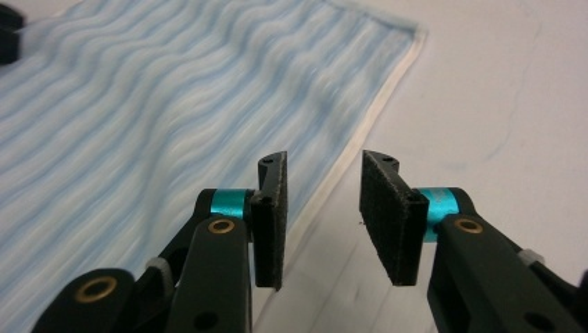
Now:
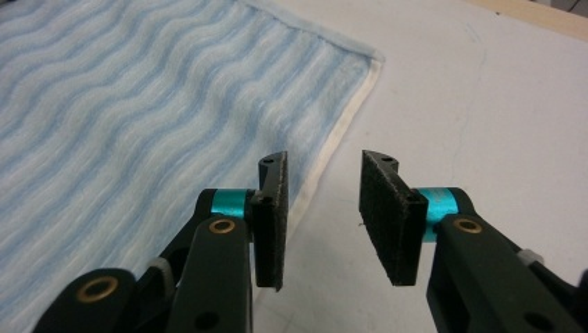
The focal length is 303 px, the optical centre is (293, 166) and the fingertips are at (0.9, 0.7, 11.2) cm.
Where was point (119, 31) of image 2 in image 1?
[187, 13]
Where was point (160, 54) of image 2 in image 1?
[224, 29]
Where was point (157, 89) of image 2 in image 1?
[222, 57]
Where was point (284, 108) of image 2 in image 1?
[333, 76]
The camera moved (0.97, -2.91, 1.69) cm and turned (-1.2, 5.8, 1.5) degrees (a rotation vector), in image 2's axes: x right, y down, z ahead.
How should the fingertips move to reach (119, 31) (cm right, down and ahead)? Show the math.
In image 1: (187, 13)
Lens distortion: small
With the camera's turn undone = (187, 13) rotated by (1.2, -5.8, -1.5) degrees = (145, 2)
Parallax in y = 2 − 31 = -29 px
Pixels from centre = 2 − 166 = -164 px
Depth = (focal length × move down − pixels from centre × move ahead) ÷ parallax = (303 × (-2.91) − (-164) × 1.69) ÷ (-29) = (-881.73 − (-277.16)) ÷ (-29) = -604.57 ÷ (-29) = 20.8 cm
Right of the camera = (x − centre x) × depth ÷ focal length = (119 − 293) × 20.8 ÷ 303 = -11.9 cm
Down from the camera = (y − centre y) × depth ÷ focal length = (31 − 166) × 20.8 ÷ 303 = -9.3 cm
From the fingertips = (right, down, depth) − fingertips = (-11.9, -9.3, 20.8) − (0.9, 0.7, 11.2) = (-12.8, -10.0, 9.6) cm
Between the fingers? no
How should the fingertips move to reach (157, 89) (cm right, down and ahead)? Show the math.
In image 1: (222, 57)
Lens distortion: small
With the camera's turn undone = (222, 57) rotated by (1.2, -5.8, -1.5) degrees = (185, 49)
Parallax in y = 49 − 89 = -40 px
Pixels from centre = 49 − 166 = -117 px
Depth = (focal length × move down − pixels from centre × move ahead) ÷ parallax = (303 × (-2.91) − (-117) × 1.69) ÷ (-40) = (-881.73 − (-197.73)) ÷ (-40) = -684 ÷ (-40) = 17.1 cm
Right of the camera = (x − centre x) × depth ÷ focal length = (157 − 293) × 17.1 ÷ 303 = -7.7 cm
Down from the camera = (y − centre y) × depth ÷ focal length = (89 − 166) × 17.1 ÷ 303 = -4.3 cm
From the fingertips = (right, down, depth) − fingertips = (-7.7, -4.3, 17.1) − (0.9, 0.7, 11.2) = (-8.6, -5.0, 5.9) cm
Between the fingers? no
